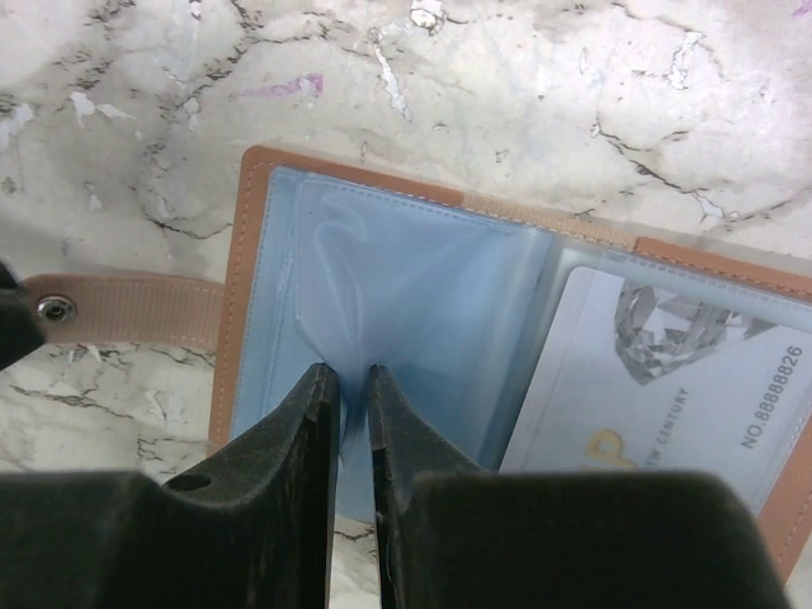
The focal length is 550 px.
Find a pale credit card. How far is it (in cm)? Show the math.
Pixel: (676, 383)
Edges: (540, 357), (801, 426)
Span in pixels = sqrt((801 - 540)**2 + (426 - 357)**2) = 270 px
True span ~ 6.3 cm
Distance = focal length * true span / span in pixels = 550 * 6.3 / 270 = 12.8 cm
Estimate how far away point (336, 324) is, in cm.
14.8
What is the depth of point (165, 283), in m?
0.163
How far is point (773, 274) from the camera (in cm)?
12.7
